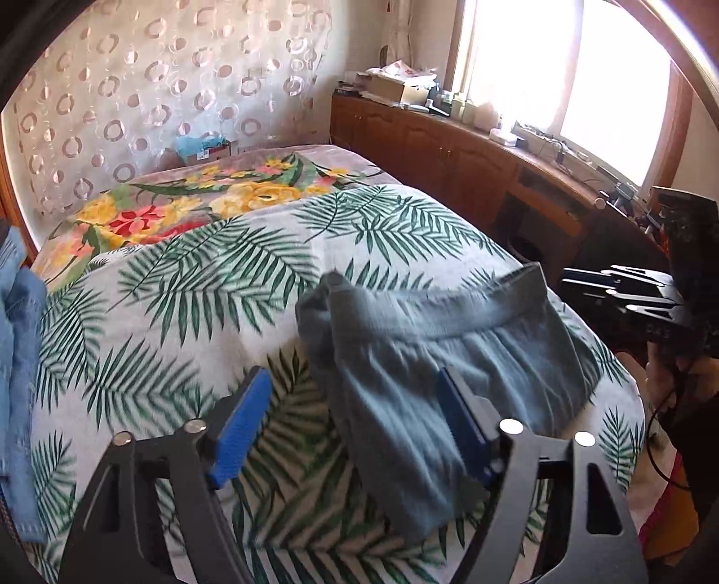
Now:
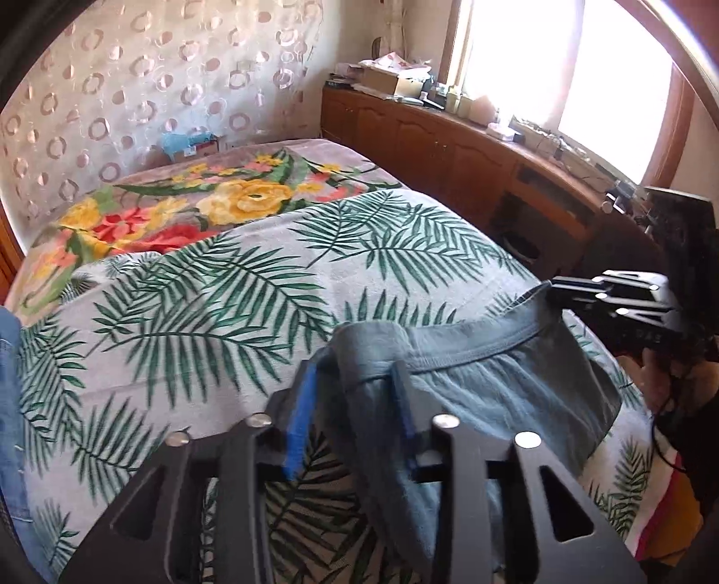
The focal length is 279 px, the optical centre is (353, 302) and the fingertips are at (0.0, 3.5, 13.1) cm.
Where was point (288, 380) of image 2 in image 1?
[281, 324]
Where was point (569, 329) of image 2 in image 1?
[552, 306]
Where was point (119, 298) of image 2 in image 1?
[141, 266]
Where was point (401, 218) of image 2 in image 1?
[391, 207]
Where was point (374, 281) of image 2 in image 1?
[360, 254]
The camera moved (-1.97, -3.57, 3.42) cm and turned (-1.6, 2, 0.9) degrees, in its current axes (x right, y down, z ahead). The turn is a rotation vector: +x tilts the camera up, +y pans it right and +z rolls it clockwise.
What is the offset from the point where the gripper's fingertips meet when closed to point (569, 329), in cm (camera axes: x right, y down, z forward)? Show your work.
In image 1: (552, 306)
Lens distortion: too large to triangulate
Estimated depth ≈ 17.3 cm
Right of the camera ≈ 17.3 cm
Down from the camera ≈ 2.2 cm
Offset = (right, down, depth) − fingertips = (17.3, 2.2, 17.3) − (0.0, 3.5, 13.1) = (17.3, -1.3, 4.2) cm
Between the fingers? no
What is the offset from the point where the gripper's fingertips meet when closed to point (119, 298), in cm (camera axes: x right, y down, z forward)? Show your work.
In image 1: (141, 266)
Lens distortion: too large to triangulate
Estimated depth ≈ 17.6 cm
Right of the camera ≈ -20.0 cm
Down from the camera ≈ -0.3 cm
Offset = (right, down, depth) − fingertips = (-20.0, -0.3, 17.6) − (0.0, 3.5, 13.1) = (-20.0, -3.8, 4.5) cm
Between the fingers? no
